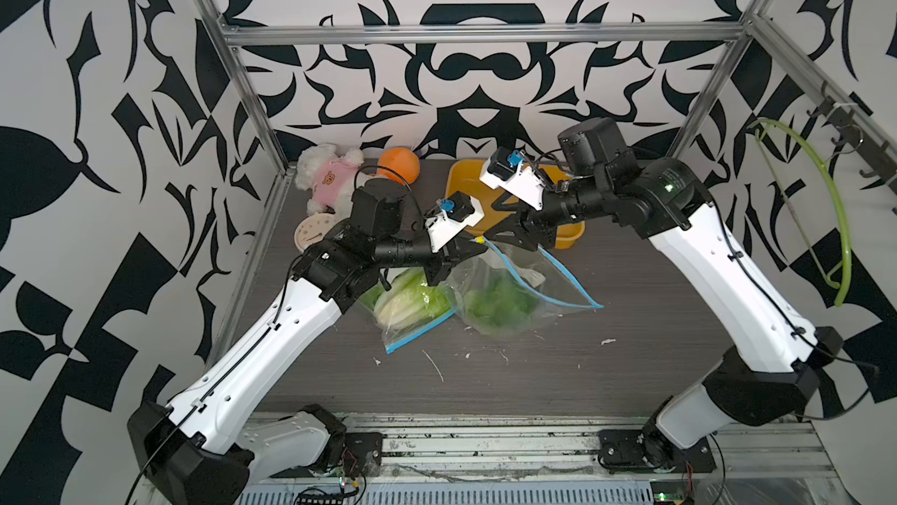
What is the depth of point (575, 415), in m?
0.80
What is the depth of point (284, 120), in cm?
114.4
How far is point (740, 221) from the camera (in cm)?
98.3
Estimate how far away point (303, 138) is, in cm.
120.1
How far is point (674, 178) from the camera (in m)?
0.44
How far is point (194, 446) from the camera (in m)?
0.38
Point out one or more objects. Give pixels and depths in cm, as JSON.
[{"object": "white plush toy pink shirt", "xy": [322, 170], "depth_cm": 108.8}, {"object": "green hose loop", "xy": [845, 268], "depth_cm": 67.5}, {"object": "right green led board", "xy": [670, 498], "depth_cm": 71.3}]
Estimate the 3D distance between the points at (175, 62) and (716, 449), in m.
1.24
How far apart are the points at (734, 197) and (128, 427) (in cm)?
119.2
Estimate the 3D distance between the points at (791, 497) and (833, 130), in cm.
64.1
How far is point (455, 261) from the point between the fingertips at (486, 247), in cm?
9.5
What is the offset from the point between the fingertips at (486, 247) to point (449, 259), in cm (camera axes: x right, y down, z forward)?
-5.7, 0.7, -8.5
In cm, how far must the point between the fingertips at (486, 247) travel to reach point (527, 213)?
12.9
